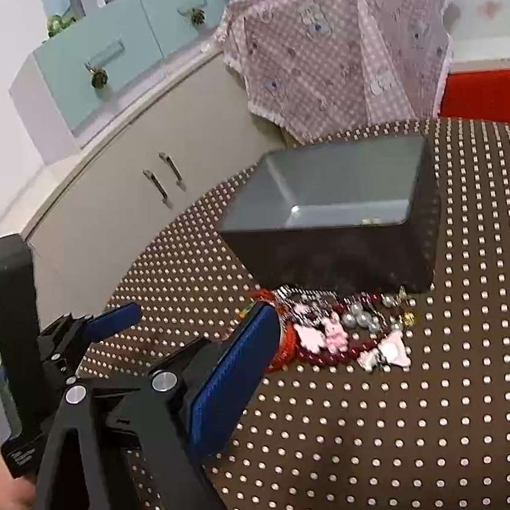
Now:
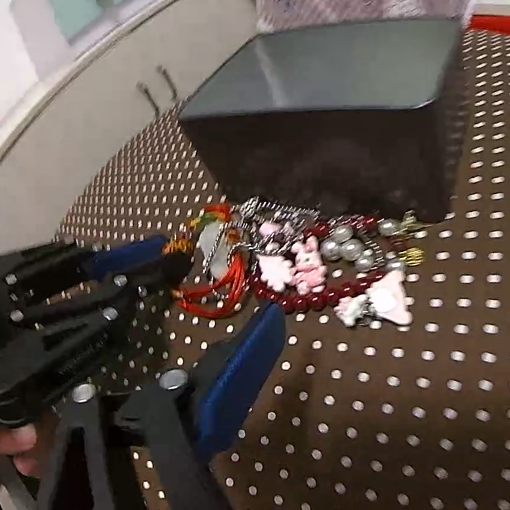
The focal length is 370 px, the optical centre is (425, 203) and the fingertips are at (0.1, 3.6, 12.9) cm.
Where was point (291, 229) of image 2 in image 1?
[318, 307]
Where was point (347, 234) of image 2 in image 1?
[360, 308]
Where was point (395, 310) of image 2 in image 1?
[399, 357]
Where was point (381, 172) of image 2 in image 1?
[377, 259]
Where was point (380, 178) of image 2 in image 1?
[377, 264]
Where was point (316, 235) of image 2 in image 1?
[337, 311]
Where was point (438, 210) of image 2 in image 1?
[424, 283]
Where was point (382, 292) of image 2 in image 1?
[389, 345]
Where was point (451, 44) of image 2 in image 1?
[421, 151]
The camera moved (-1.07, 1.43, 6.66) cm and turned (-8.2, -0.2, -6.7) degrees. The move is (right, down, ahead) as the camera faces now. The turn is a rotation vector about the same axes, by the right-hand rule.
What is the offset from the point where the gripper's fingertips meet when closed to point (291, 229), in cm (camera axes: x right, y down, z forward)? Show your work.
In image 1: (318, 307)
Lens distortion: too large to triangulate
Estimated depth: about 17.3 cm
Right of the camera: about -6.6 cm
Down from the camera: about 1.3 cm
From the fingertips = (right, down, depth) - fingertips = (-6.6, 1.3, 17.3) - (0.1, 3.6, 12.9) = (-6.7, -2.3, 4.4) cm
Would the fingertips close on that exact spot? no
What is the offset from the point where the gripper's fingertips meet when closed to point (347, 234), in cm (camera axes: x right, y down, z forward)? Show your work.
In image 1: (360, 308)
Lens distortion: too large to triangulate
Estimated depth: about 16.6 cm
Right of the camera = (x - centre x) * depth / focal length = (347 - 425) * 16.6 / 370 = -3.5 cm
Down from the camera = (y - centre y) * depth / focal length = (234 - 203) * 16.6 / 370 = 1.4 cm
From the fingertips = (right, down, depth) - fingertips = (-3.5, 1.4, 16.6) - (0.1, 3.6, 12.9) = (-3.6, -2.2, 3.7) cm
Would the fingertips close on that exact spot? no
